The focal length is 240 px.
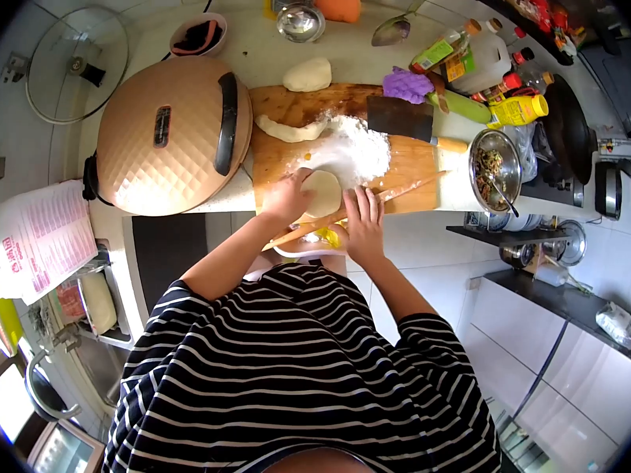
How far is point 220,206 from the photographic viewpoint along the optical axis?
1.595 feet

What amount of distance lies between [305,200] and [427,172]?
0.294 meters

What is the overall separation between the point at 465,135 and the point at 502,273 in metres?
1.262

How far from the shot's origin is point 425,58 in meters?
0.386

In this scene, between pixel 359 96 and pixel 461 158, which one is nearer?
pixel 359 96

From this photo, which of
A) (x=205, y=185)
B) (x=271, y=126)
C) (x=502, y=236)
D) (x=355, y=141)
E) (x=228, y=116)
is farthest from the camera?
(x=502, y=236)

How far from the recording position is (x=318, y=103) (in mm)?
448

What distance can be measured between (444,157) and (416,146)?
0.321 ft

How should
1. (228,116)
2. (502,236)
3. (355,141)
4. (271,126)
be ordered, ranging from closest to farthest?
(228,116) < (271,126) < (355,141) < (502,236)

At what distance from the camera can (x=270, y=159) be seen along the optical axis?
465 mm

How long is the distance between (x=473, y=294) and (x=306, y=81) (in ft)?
5.533

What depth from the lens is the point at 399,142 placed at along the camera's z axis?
0.480 metres

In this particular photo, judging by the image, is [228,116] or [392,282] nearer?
[228,116]

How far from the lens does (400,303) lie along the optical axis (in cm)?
39.5

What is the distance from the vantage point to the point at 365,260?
447 mm

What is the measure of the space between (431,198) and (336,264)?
305 millimetres

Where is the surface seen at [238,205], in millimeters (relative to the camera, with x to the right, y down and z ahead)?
(-165, -65, 497)

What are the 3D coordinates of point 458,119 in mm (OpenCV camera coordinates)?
(379, -306, 502)

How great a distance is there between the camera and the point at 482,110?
0.444 m

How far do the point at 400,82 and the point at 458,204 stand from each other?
34.0 cm

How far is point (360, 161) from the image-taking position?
0.483 meters

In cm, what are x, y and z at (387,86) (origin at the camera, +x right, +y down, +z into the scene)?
(15.9, -32.7, 43.9)

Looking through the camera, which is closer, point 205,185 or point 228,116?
point 228,116
